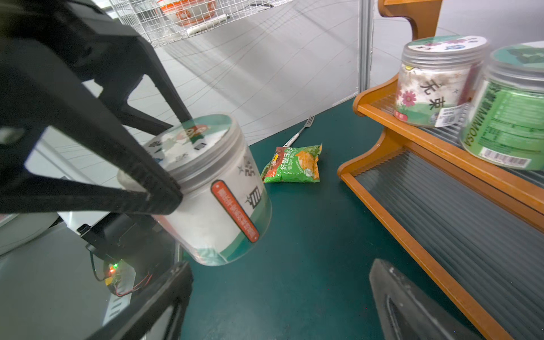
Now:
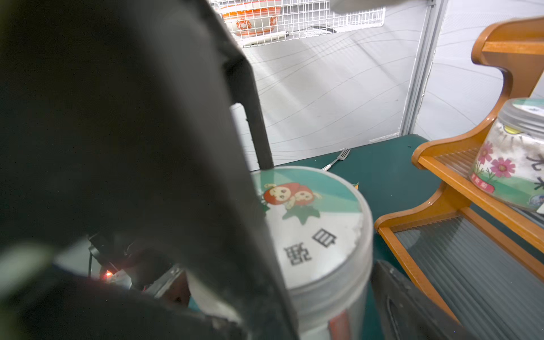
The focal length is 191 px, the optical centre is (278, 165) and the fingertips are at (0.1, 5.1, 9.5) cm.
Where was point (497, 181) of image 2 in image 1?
[408, 110]
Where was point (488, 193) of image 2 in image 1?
[405, 121]
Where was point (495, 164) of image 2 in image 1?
[404, 97]
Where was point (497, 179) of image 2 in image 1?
[408, 108]
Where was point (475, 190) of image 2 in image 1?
[397, 122]
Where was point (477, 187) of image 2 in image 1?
[398, 119]
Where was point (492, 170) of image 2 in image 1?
[403, 102]
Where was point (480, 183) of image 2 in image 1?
[399, 115]
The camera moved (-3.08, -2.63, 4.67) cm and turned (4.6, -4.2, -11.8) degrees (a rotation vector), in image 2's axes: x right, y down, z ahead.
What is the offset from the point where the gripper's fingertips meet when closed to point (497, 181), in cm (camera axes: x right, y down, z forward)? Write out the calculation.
In image 1: (408, 110)
Lens distortion: small
Without the rotation = (408, 110) rotated by (-4.6, 4.2, 11.8) degrees = (435, 154)
Parallax in x = 435 - 497 = -62 px
Pixels from centre = 435 - 278 = 157 px
Depth = (focal length × move right - pixels from centre × move ahead) / parallax = (191 × (-3.08) - 157 × 4.67) / (-62) = (-588.28 - 733.19) / (-62) = -1321.47 / (-62) = 21.3 cm
Right of the camera = (x - centre x) × depth / focal length = (497 - 278) × 21.3 / 191 = 24.4 cm
Down from the camera = (y - centre y) × depth / focal length = (181 - 165) × 21.3 / 191 = 1.8 cm
From the fingertips = (right, down, depth) - fingertips = (24.4, 1.8, 21.3) - (0.1, 5.1, 9.5) = (24.3, -3.3, 11.8) cm
Is that point where the fingertips would close? no
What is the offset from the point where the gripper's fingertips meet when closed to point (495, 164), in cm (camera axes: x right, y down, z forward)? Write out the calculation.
In image 1: (404, 97)
Lens distortion: small
Without the rotation = (404, 97) rotated by (-4.6, 4.2, 11.8) degrees = (433, 140)
Parallax in x = 433 - 495 = -62 px
Pixels from centre = 433 - 278 = 155 px
Depth = (focal length × move right - pixels from centre × move ahead) / parallax = (191 × (-3.08) - 155 × 4.67) / (-62) = (-588.28 - 723.85) / (-62) = -1312.13 / (-62) = 21.2 cm
Right of the camera = (x - centre x) × depth / focal length = (495 - 278) × 21.2 / 191 = 24.1 cm
Down from the camera = (y - centre y) × depth / focal length = (164 - 165) × 21.2 / 191 = -0.1 cm
From the fingertips = (right, down, depth) - fingertips = (24.1, -0.1, 21.2) - (0.1, 5.1, 9.5) = (24.0, -5.2, 11.7) cm
Is that point where the fingertips would close? no
